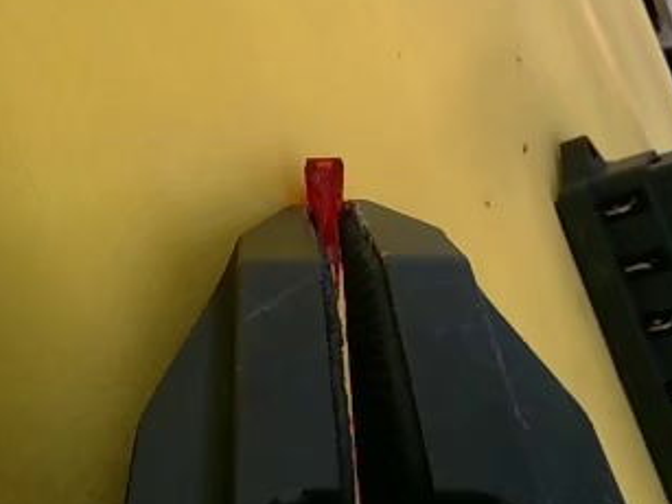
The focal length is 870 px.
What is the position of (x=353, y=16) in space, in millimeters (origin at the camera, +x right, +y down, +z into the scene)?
(3, -39, 139)

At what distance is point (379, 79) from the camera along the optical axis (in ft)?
0.461

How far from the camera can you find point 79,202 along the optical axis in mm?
77

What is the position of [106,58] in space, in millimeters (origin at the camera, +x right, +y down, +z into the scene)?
(-24, -20, 85)

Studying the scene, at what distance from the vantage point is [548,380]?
0.236ft

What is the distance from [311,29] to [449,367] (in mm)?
71

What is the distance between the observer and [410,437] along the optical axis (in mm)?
65

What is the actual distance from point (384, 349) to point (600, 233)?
0.496ft

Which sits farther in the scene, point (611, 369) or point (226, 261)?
point (611, 369)

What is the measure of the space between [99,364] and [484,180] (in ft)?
0.375

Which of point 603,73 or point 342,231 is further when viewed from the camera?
point 603,73

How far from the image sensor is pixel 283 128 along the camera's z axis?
11.0cm

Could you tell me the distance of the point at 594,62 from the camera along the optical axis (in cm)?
32.6

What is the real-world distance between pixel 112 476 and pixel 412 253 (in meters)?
0.033

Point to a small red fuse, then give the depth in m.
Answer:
[325,182], 0.102 m

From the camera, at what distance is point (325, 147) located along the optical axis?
11.8cm

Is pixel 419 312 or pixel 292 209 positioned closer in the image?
pixel 419 312

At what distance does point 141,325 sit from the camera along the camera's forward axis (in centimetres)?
7.9
